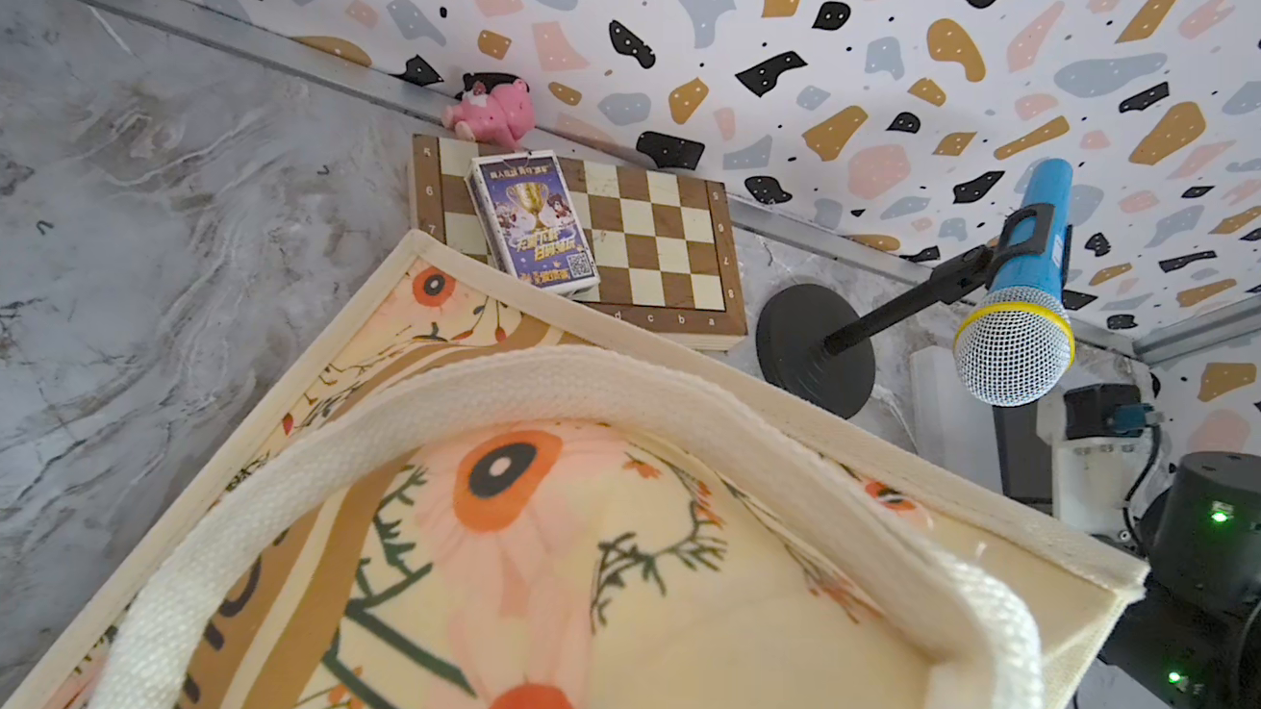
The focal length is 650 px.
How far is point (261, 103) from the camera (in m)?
0.404
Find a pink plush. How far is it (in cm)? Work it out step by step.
Position in the image: (494, 116)
Opposite edges: (442, 121), (533, 113)
Apparent size = √((533 − 442)² + (121 − 113)²) = 91 px
True size ≈ 6.3 cm
Distance from the camera = focal length × true size ÷ apparent size = 650 × 6.3 ÷ 91 = 45.0 cm
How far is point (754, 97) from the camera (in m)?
0.477
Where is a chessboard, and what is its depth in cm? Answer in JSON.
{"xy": [654, 216], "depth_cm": 46.9}
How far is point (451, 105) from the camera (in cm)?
44.4
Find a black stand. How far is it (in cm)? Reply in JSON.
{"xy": [815, 365], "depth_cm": 52.0}
